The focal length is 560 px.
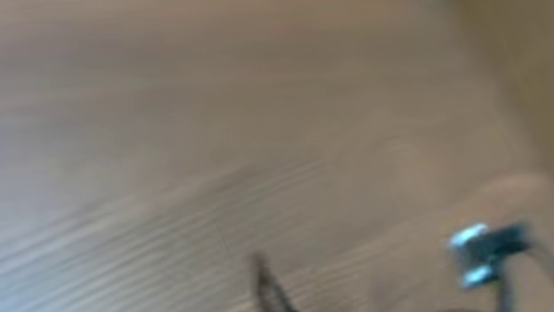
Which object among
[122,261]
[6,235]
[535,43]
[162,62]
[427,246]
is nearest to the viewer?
[6,235]

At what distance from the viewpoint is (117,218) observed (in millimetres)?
491

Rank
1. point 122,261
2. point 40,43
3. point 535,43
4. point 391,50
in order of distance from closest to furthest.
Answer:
point 122,261 → point 40,43 → point 391,50 → point 535,43

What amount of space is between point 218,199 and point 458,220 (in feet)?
1.17

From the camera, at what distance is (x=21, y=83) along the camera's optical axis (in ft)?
1.68

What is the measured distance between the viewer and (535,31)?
3.055 feet

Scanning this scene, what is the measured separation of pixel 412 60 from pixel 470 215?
26.9 centimetres

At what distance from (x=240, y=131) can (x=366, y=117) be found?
201 millimetres

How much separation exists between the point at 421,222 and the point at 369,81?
8.48 inches

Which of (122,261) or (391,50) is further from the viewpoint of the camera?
(391,50)

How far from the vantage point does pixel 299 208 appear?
0.60m

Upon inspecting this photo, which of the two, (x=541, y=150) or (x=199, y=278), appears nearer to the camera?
(x=199, y=278)

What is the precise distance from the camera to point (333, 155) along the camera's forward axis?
26.26 inches

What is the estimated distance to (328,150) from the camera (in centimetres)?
66.7

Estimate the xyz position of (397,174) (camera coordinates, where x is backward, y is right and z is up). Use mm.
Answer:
(-714, 157, -23)

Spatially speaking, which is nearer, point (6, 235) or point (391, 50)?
point (6, 235)

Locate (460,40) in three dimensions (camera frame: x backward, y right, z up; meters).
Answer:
(-1.006, 0.340, 0.216)

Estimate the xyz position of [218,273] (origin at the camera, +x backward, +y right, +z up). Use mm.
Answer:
(-511, -50, -105)

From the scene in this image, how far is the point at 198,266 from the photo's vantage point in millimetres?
504

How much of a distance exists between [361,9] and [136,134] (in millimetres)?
462

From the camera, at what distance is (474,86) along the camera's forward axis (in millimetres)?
946

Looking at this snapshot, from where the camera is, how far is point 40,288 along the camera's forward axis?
1.421 ft

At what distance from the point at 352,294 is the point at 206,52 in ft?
1.01
